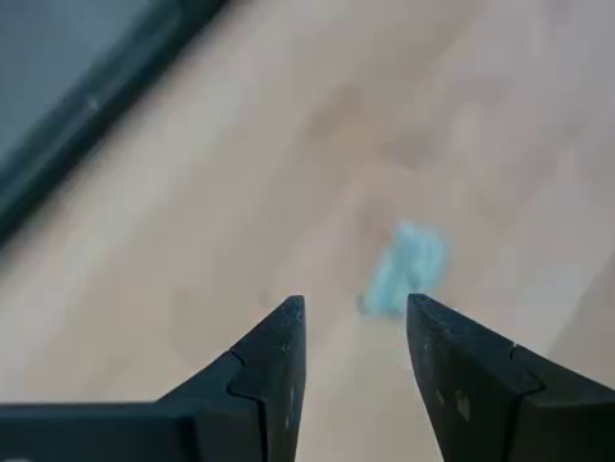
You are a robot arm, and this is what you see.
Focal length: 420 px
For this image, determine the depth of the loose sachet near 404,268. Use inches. 9.2 inches
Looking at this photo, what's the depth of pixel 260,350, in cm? 7.3 centimetres
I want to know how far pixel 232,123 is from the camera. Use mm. 291 millimetres
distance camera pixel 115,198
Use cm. 28.8 centimetres
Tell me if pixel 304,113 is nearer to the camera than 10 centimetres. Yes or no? No
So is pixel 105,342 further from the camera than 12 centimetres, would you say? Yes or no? Yes
